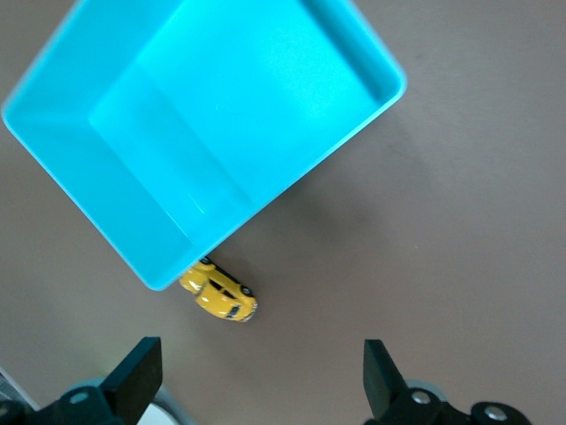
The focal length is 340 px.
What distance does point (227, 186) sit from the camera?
1.395 feet

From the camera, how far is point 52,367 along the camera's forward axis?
1.934 ft

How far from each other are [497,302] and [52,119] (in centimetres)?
56.1

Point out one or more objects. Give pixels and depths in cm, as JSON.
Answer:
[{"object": "car", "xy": [218, 296], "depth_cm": 43.6}]

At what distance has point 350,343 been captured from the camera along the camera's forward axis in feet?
1.496

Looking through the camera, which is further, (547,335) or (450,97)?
(547,335)

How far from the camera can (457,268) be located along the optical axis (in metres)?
0.399

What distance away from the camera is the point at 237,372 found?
509 mm

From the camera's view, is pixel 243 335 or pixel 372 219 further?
pixel 243 335

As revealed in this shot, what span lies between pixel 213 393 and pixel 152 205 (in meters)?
0.308

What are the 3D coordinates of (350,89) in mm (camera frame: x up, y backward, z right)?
(136, -367, 70)

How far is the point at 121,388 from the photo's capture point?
11.5 cm

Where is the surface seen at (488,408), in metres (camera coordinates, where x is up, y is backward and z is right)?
(-0.055, -0.096, 0.058)

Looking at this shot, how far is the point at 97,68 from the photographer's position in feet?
1.240

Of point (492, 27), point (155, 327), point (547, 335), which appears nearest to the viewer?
point (492, 27)

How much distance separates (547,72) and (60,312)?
71.7 cm

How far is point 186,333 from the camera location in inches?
20.02

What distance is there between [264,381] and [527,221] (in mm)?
400
